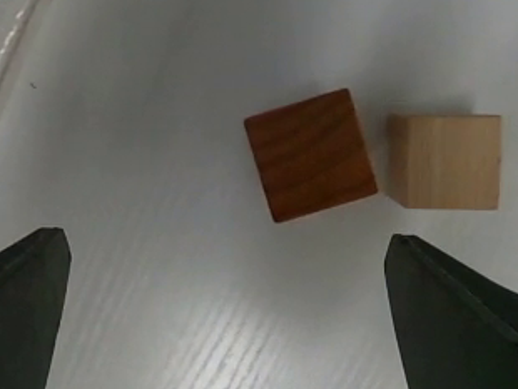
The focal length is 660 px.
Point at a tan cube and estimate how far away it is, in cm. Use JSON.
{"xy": [445, 161], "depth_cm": 20.1}
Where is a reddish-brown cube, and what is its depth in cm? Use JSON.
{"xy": [311, 152], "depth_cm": 17.3}
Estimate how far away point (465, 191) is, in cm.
20.1
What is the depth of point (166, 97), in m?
0.23
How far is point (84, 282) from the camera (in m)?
0.24
